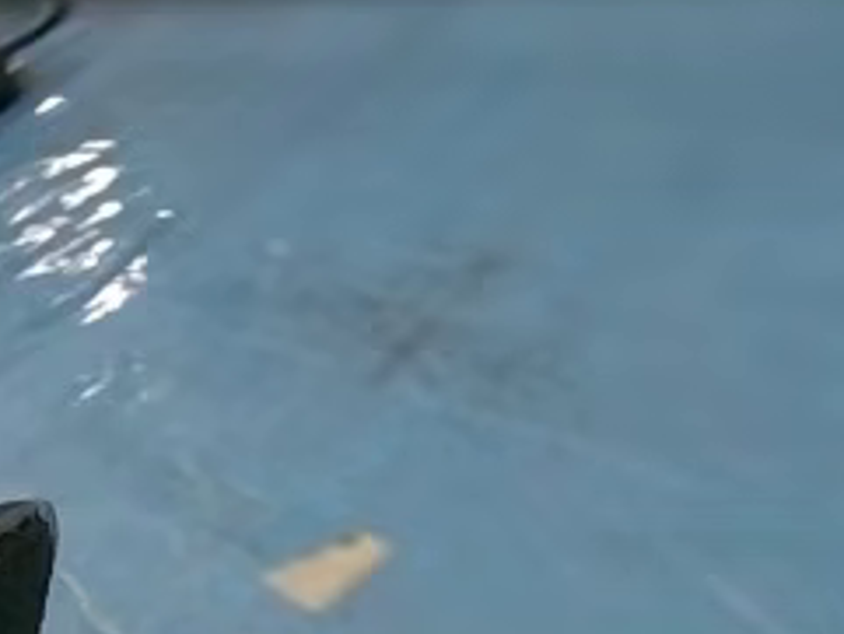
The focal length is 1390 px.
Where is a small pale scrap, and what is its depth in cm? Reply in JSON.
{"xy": [330, 569], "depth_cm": 34.4}
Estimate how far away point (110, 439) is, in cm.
45.5
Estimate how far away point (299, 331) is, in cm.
44.6
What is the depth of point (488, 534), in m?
0.324
